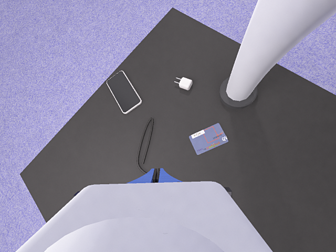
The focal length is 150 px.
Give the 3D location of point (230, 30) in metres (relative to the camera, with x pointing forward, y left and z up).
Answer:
(1.186, -0.487, 0.739)

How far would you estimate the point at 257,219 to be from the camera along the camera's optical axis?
1.095ft

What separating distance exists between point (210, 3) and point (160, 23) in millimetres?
1093

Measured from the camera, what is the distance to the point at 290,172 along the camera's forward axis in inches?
13.37

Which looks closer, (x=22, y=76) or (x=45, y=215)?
(x=45, y=215)

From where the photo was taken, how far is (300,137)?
350 mm

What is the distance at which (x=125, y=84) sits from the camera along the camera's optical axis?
48.2cm

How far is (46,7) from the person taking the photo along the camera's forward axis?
1798mm

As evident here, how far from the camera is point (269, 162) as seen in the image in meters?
0.353

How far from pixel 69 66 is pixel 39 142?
77.0cm

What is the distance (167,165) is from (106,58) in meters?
1.362

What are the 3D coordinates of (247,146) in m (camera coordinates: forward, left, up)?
(0.371, -0.193, -0.049)

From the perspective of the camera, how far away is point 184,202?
76 mm

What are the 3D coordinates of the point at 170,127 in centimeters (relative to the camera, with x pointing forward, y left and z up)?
(42.6, -0.7, -0.4)

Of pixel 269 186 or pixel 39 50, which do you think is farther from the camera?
pixel 39 50

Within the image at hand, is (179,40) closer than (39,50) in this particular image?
Yes

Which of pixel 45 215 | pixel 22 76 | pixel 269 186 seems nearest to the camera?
pixel 269 186

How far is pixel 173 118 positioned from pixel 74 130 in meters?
0.330

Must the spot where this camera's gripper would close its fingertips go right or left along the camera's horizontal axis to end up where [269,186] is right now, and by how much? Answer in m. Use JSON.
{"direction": "right", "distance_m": 0.238}

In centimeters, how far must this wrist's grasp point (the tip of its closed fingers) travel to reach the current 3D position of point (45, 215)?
51.2

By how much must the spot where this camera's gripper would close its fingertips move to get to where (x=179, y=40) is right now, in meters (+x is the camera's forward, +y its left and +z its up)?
(0.332, -0.046, 0.319)

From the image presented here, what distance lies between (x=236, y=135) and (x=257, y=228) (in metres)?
0.205

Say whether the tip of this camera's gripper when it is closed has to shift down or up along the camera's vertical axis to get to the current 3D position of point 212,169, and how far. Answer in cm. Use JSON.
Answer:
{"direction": "down", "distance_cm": 6.1}

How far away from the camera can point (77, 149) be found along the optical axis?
1.571 feet

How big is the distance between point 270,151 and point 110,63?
1.426 metres

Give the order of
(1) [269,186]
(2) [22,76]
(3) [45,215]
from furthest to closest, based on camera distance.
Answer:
(2) [22,76]
(3) [45,215]
(1) [269,186]

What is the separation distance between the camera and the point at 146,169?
0.415 meters
